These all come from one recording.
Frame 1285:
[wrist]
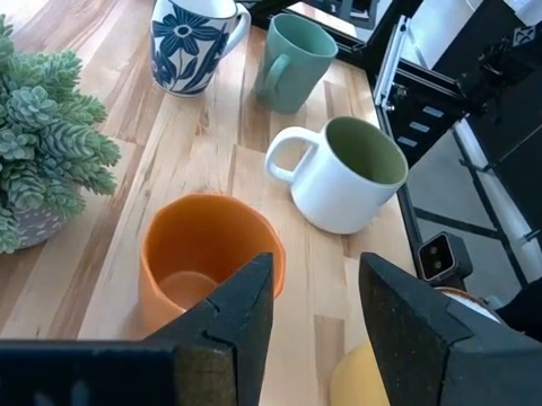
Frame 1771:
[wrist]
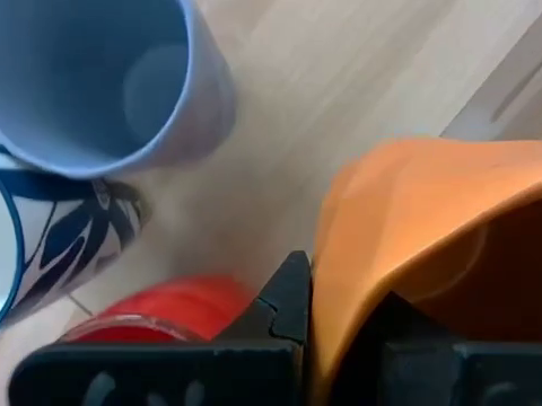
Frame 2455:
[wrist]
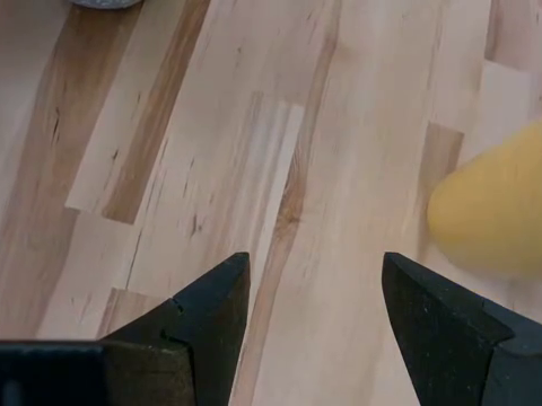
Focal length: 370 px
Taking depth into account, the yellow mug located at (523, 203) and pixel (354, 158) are 4.6 inches apart.
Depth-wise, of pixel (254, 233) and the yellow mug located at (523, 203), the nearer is the yellow mug located at (523, 203).
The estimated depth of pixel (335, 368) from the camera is 9.1 inches.
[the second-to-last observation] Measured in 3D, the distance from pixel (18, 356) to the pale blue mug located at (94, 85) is 9.8 inches.
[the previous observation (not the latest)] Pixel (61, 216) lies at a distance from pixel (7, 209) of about 0.9 inches.
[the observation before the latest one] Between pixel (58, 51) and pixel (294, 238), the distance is 6.0 inches.
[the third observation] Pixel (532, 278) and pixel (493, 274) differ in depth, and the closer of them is pixel (532, 278).
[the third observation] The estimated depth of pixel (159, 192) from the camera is 9.5 inches.
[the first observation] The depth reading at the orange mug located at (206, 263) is 11.7 inches.
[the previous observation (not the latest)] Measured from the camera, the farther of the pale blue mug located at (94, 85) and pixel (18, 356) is pixel (18, 356).
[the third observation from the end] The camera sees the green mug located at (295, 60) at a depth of 17.0 inches.
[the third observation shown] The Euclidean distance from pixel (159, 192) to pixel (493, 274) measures 8.7 inches.
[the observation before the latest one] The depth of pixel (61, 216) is 5.9 inches.
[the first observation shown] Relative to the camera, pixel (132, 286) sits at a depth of 11.3 inches.
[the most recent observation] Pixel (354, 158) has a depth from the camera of 10.3 inches.
